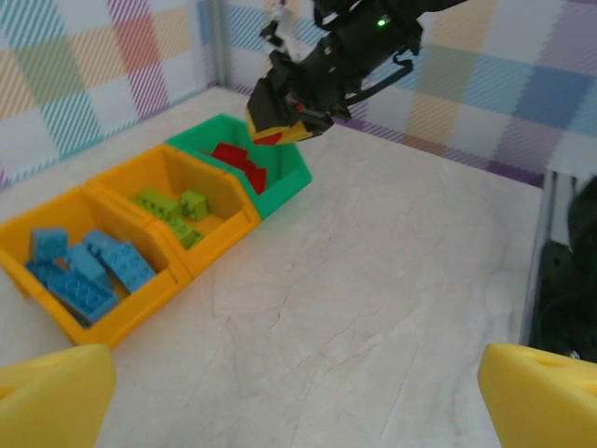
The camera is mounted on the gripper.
Is the lime green brick at 193,203 still farther away than 0.2 metres along the line the tool tip is pointing? Reply YES or NO.
Answer:
YES.
fingers to the blue brick at 125,261 how far
Answer:
Approx. 0.352 metres.
Sideways adjustment for the lime green brick at 193,203?
Answer:
Left by 0.132 metres.
